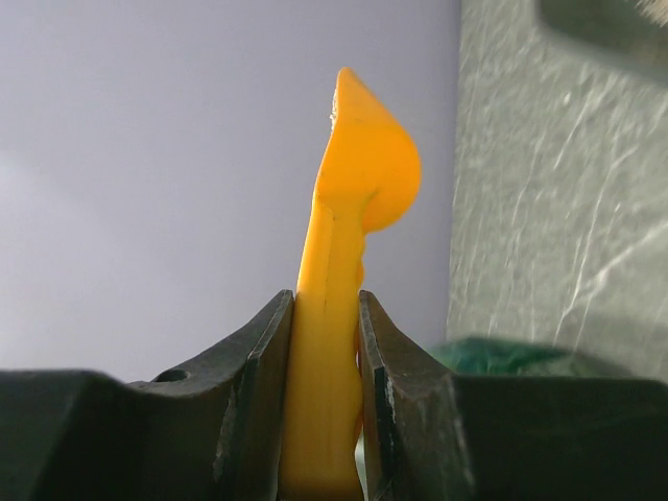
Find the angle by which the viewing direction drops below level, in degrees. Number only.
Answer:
3
